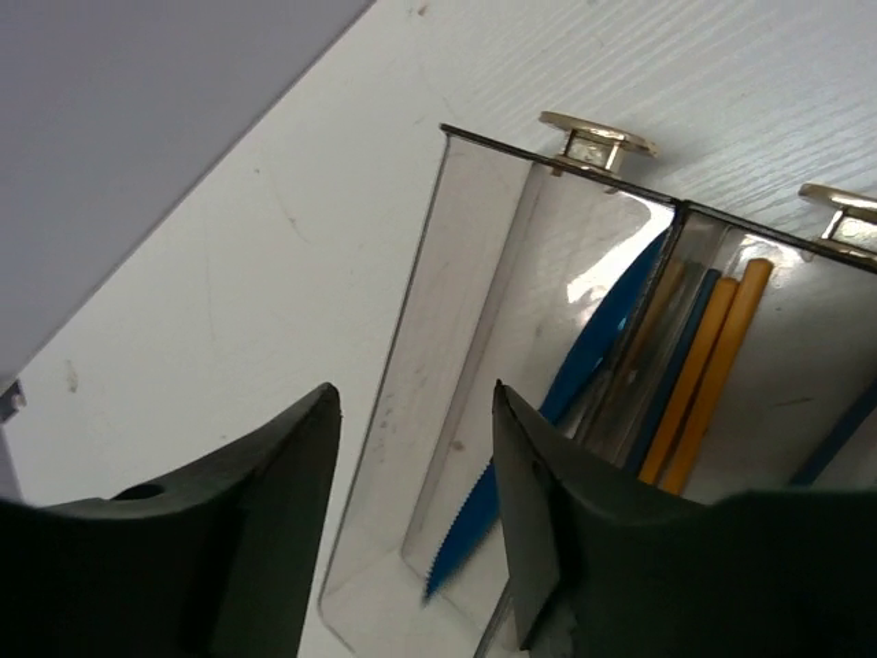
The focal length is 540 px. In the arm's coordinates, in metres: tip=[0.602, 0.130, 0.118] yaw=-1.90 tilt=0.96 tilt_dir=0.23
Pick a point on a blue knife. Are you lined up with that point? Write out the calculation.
Blue knife: at (480, 513)
Where the gripper would land, going straight down: (562, 356)
Error right in the image ≈ -0.039 m
Error up in the image ≈ -0.080 m
Image right, in the arm's axes = (cos(yaw), sin(yaw)) = (cos(-1.90), sin(-1.90)) = (-0.323, -0.946)
Image up, in the arm's axes = (-sin(yaw), cos(yaw)) = (0.946, -0.323)
Move = error right · image right + error up · image up = -0.039 · (-0.323, -0.946) + (-0.080) · (0.946, -0.323) = (-0.063, 0.063) m
Target = tip + move = (0.602, 0.130) + (-0.063, 0.063) = (0.539, 0.193) m
Length of the move = √((-0.063)² + 0.063²) = 0.089 m
Lined up (within 0.02 m)? 0.089 ≥ 0.02, so no
